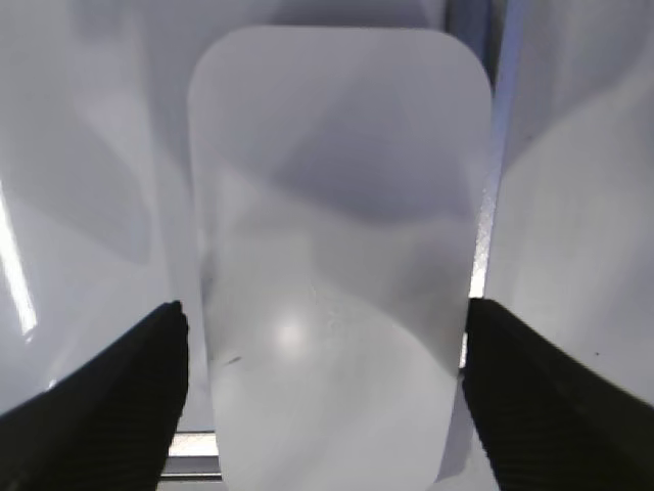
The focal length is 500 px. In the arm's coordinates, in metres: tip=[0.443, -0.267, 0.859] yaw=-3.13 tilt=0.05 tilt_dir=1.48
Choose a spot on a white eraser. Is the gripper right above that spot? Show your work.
White eraser: pixel (337, 205)
Spot straight below the gripper: (324, 332)
Gap right in the picture ≈ 0.003 m
Gap up in the picture ≈ 0.033 m
Picture right, in the arm's axes = (cos(yaw), sin(yaw)) = (cos(-3.13), sin(-3.13)) = (-1.000, -0.012)
Picture up, in the arm's axes = (-sin(yaw), cos(yaw)) = (0.012, -1.000)
Move = gap right × picture right + gap up × picture up = 0.003 × (-1.000, -0.012) + 0.033 × (0.012, -1.000) = (-0.003, -0.033) m
Target = tip + move = (0.443, -0.267) + (-0.003, -0.033) = (0.440, -0.300) m
Distance to move = √((-0.003)² + (-0.033)²) = 0.033 m
Lined up (within 0.02 m)? 0.033 ≥ 0.02, so no
